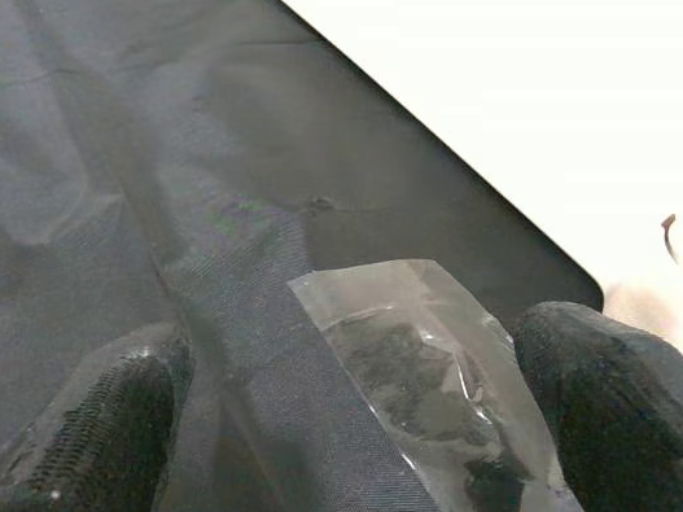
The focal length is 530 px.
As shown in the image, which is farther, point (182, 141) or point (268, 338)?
point (182, 141)

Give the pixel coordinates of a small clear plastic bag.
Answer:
(433,394)

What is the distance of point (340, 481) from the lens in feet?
0.381

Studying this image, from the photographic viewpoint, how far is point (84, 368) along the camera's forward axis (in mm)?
75

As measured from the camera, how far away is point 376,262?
0.562 ft

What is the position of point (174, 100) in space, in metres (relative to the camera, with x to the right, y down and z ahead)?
(-0.075, -0.070, 0.236)

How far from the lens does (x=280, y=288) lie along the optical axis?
16.1cm

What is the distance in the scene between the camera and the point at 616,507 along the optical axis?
0.232 ft

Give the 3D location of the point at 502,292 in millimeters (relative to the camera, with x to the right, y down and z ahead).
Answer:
(51, 11, 168)

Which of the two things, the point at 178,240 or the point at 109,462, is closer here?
the point at 109,462

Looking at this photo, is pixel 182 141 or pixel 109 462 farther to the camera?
pixel 182 141

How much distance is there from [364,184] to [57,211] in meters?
0.109

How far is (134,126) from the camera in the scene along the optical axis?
21.9cm

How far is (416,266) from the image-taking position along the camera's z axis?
0.552 ft

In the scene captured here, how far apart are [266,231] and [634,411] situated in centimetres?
12.9

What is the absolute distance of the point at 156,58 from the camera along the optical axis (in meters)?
0.271
